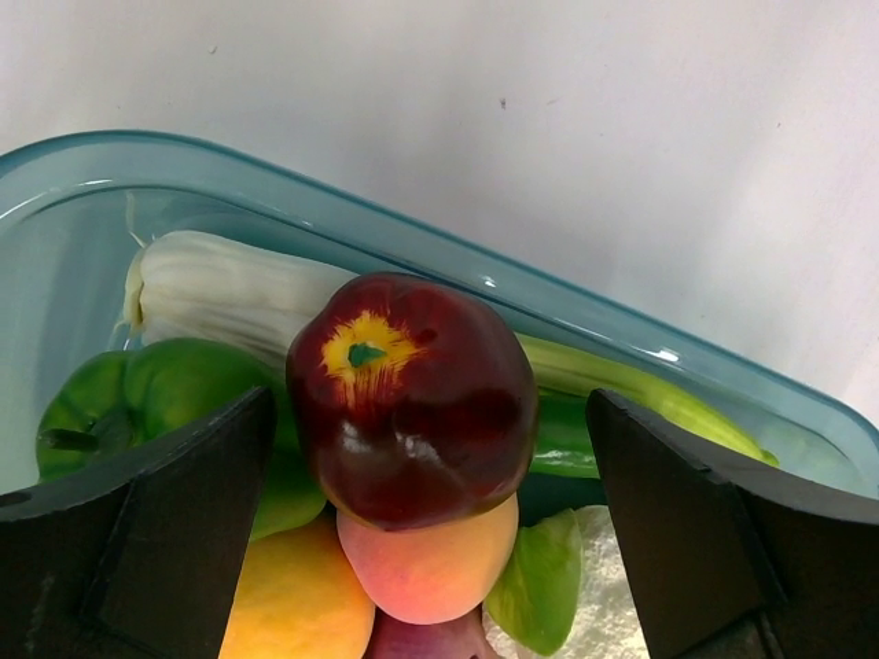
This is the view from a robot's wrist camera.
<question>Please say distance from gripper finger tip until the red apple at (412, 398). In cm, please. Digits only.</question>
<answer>1.9</answer>
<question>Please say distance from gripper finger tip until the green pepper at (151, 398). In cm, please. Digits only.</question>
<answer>8.2</answer>
